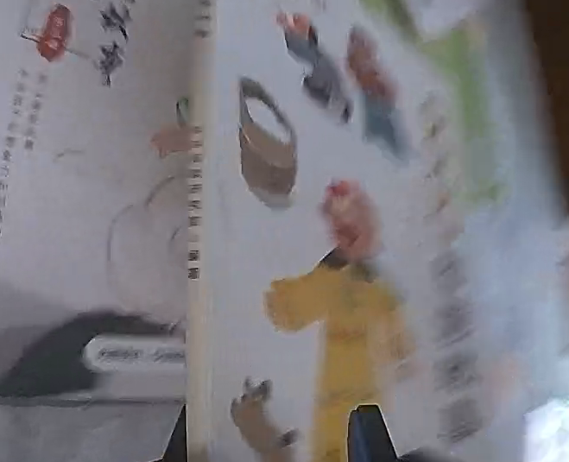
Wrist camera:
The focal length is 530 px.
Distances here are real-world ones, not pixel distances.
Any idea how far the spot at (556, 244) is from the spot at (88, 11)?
Close to 44.4 centimeters.
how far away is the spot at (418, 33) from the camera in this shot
27.8 centimeters, roughly.
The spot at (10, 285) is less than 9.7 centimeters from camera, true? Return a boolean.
False
